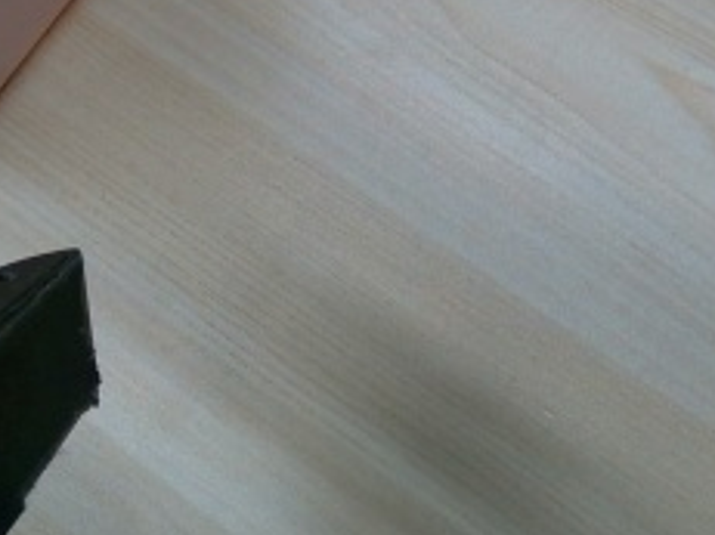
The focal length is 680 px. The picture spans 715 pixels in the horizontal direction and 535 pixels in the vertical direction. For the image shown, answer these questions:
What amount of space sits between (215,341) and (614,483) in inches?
3.74

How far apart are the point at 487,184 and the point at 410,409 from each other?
57 mm

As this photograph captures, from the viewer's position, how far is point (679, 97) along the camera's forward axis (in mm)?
165

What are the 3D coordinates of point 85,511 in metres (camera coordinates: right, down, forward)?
(-0.061, 0.054, 0.152)

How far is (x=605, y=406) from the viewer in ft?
0.502

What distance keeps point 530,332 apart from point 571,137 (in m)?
0.049

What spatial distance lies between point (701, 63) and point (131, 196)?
0.482 feet

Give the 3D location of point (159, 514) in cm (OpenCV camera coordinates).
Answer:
(-4.4, 5.5, 15.2)

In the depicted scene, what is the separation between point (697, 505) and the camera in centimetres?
14.9

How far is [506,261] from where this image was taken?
0.160m

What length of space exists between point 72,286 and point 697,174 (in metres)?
0.144

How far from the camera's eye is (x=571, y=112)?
166 mm

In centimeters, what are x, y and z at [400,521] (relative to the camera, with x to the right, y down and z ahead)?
(0.9, 5.5, 15.0)

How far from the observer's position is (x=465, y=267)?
0.160 m

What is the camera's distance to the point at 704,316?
0.156 metres

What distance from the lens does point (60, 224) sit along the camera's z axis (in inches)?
6.48

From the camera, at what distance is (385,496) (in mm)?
151

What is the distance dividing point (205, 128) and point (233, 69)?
17 mm
